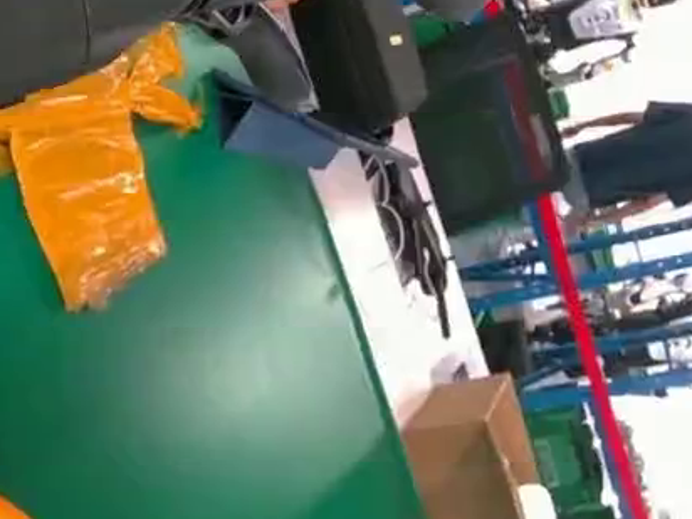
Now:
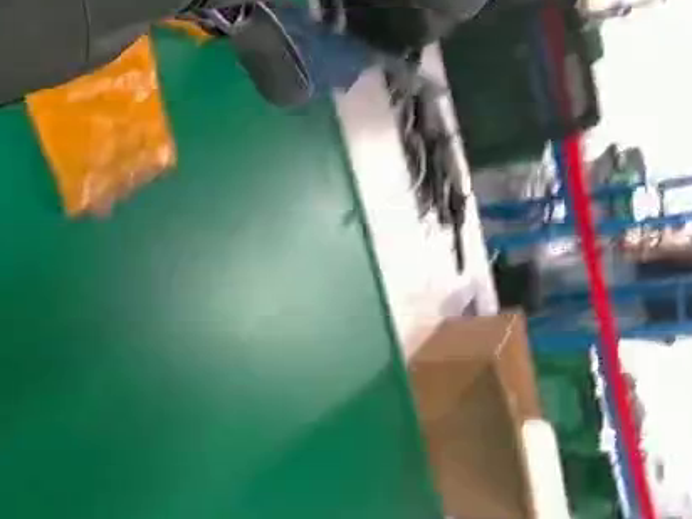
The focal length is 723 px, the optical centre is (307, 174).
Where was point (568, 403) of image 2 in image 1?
[565, 461]
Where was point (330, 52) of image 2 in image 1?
[306, 134]
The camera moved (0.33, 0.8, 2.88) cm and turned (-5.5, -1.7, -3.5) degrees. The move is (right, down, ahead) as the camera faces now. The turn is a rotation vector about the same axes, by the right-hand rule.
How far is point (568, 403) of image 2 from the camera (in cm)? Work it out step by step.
In image 1: (565, 461)
Lens distortion: small
Without the rotation = (565, 461) rotated by (5.5, 1.7, 3.5) degrees = (565, 401)
Parallax in x = 565 - 568 = -3 px, too small to triangulate
Depth by eye ≈ 252.0 cm
